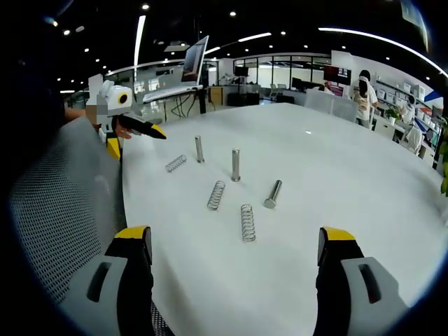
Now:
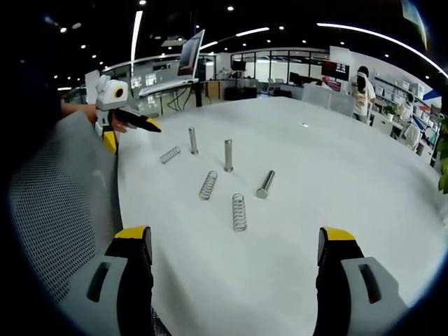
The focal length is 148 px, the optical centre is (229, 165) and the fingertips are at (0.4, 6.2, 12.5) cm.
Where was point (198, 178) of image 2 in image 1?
[205, 188]
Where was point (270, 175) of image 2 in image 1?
[277, 184]
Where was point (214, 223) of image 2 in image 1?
[223, 234]
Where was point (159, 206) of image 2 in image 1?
[166, 215]
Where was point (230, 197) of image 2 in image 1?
[239, 208]
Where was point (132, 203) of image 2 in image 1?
[138, 211]
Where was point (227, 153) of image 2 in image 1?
[235, 163]
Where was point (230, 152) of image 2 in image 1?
[238, 162]
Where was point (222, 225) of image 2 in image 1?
[231, 235]
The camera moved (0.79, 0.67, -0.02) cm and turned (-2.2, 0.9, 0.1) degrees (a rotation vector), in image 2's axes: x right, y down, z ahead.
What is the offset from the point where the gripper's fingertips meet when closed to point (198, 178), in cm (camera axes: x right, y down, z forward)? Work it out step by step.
Same point in image 1: (205, 188)
Lens distortion: small
With the camera's turn undone = (205, 188) rotated by (2.2, -0.9, -0.1) degrees = (203, 182)
Shift in x = 203 - 198 = 5 px, too small to triangulate
Depth ≈ 24.6 cm
Right of the camera ≈ -5.3 cm
Down from the camera ≈ 2.2 cm
Offset = (right, down, depth) - fingertips = (-5.3, 2.2, 24.6) - (0.4, 6.2, 12.5) = (-5.7, -4.0, 12.1) cm
Would the fingertips close on that exact spot? no
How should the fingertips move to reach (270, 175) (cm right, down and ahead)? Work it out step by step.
Same point in image 1: (277, 184)
Lens distortion: small
With the camera's turn undone = (277, 184) rotated by (2.2, -0.9, -0.1) degrees = (274, 178)
Shift in x = 274 - 270 = 4 px, too small to triangulate
Depth ≈ 23.9 cm
Right of the camera = (x - centre x) * depth / focal length = (270 - 229) * 23.9 / 148 = 6.6 cm
Down from the camera = (y - centre y) * depth / focal length = (175 - 165) * 23.9 / 148 = 1.6 cm
Offset = (right, down, depth) - fingertips = (6.6, 1.6, 23.9) - (0.4, 6.2, 12.5) = (6.2, -4.6, 11.4) cm
Would the fingertips close on that exact spot? no
